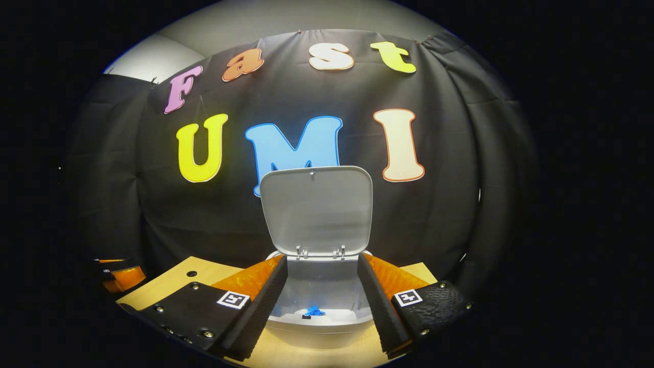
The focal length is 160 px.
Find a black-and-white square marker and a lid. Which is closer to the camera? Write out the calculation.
Black-and-white square marker: pixel (407, 298), depth ≈ 5.8 cm
Lid: pixel (317, 198), depth ≈ 27.0 cm
Comparison: 5.8 < 27.0
Closer to the camera: black-and-white square marker
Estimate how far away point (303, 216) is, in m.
0.28
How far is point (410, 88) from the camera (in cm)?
48.3
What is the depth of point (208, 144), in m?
0.50
